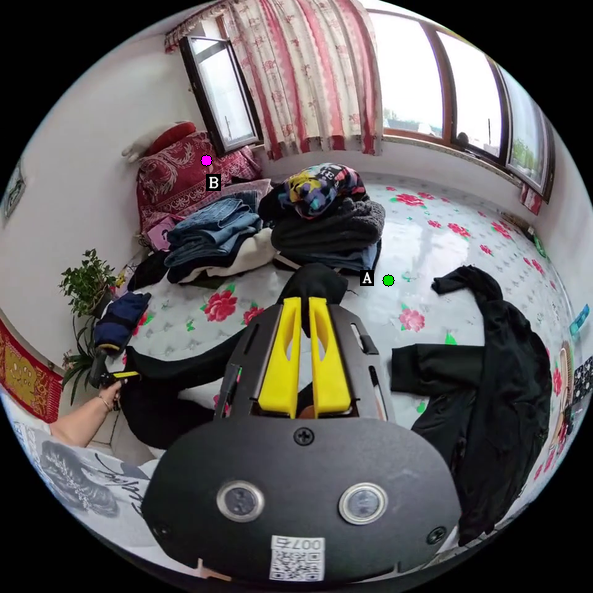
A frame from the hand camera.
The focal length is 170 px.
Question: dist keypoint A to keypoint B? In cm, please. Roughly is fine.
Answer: Roughly 155 cm.

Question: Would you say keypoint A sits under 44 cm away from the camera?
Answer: No.

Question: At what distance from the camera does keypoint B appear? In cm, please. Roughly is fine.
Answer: Roughly 101 cm.

